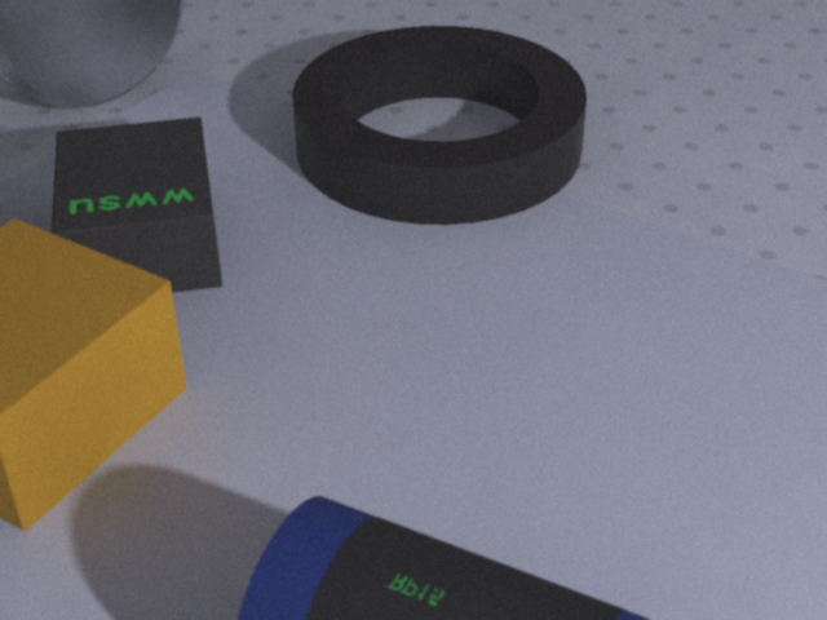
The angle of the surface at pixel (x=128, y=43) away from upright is 0°.
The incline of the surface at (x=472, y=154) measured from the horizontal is 0°.
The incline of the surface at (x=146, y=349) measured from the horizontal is 90°.
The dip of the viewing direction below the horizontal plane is 38°.
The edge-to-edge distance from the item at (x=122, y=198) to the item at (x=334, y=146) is 4 centimeters.
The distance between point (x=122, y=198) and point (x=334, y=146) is 8 centimeters.
